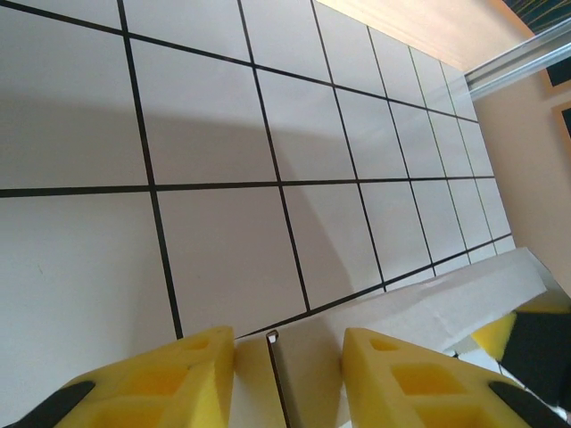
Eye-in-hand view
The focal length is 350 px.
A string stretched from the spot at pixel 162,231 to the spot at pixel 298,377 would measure 14.5 cm.
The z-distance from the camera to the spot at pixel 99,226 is 18.3 cm.
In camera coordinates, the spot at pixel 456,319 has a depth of 14.0 cm.
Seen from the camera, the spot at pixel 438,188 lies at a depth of 44.9 cm.
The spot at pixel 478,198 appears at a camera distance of 53.2 cm.
